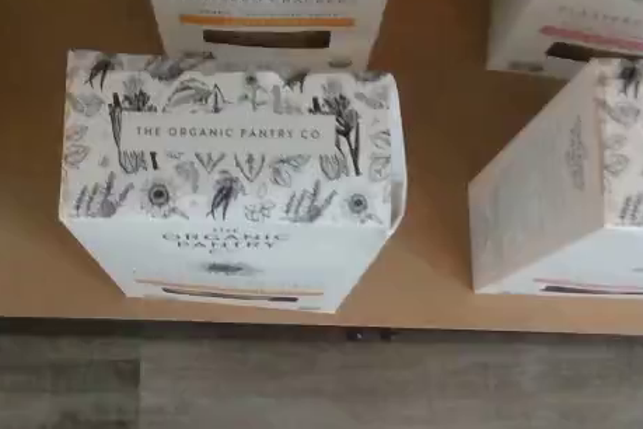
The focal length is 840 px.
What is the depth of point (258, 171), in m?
0.300
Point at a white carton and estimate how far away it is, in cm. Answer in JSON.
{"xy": [217, 187], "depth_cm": 30.0}
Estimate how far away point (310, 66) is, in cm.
50.5
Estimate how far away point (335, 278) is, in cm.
38.6
